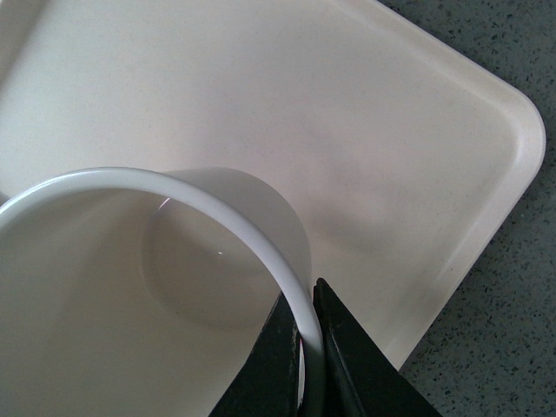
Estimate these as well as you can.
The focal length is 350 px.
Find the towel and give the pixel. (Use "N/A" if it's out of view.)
N/A
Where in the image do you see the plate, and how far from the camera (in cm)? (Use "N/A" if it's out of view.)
(417, 148), 20 centimetres
